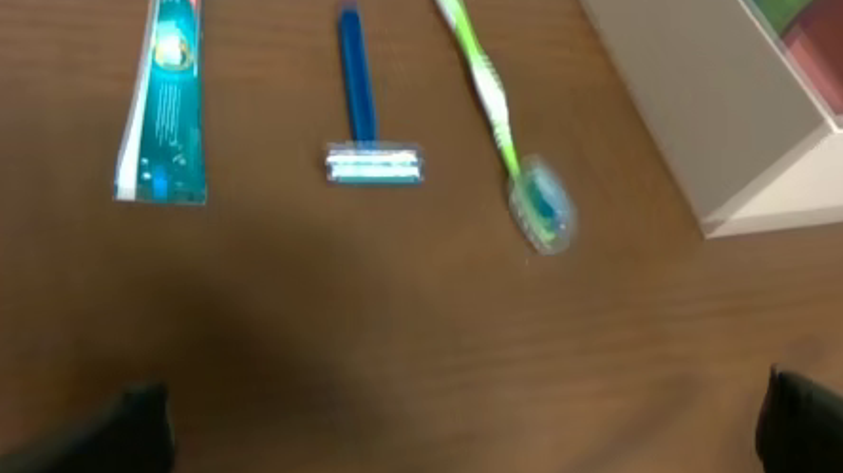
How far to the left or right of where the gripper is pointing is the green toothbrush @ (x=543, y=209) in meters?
0.041 right
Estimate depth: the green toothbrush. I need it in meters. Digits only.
0.278
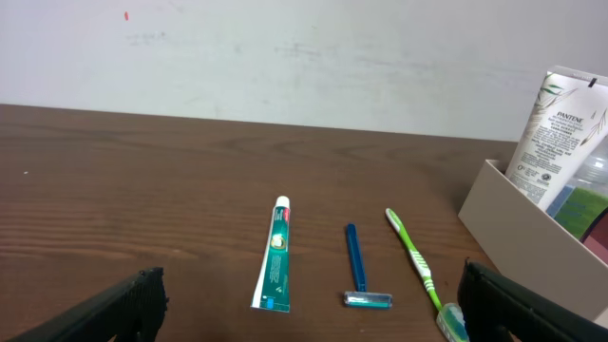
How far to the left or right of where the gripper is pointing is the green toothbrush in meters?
0.125 right
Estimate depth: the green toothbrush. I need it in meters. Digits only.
0.264
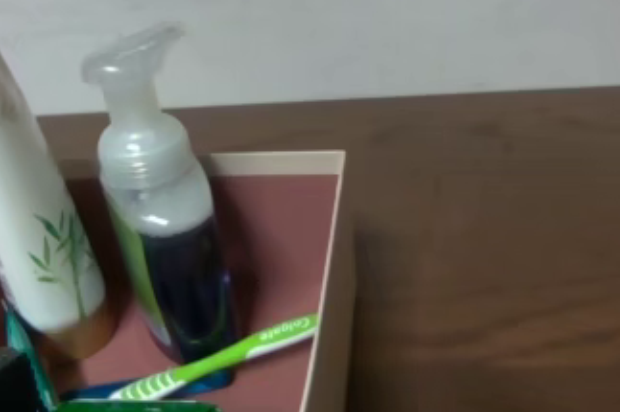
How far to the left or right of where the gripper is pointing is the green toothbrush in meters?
0.020 left
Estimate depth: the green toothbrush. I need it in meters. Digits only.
0.321
